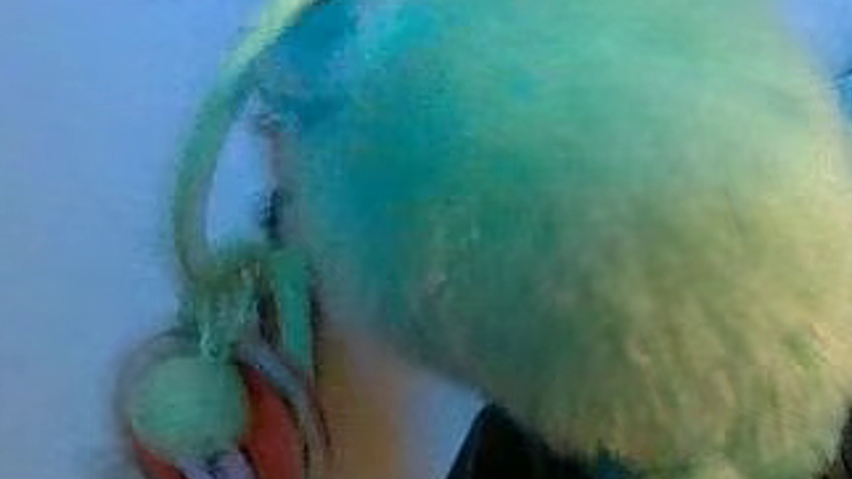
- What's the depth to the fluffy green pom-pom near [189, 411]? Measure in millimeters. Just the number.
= 121
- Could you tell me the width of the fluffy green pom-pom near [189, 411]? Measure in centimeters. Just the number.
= 1.3
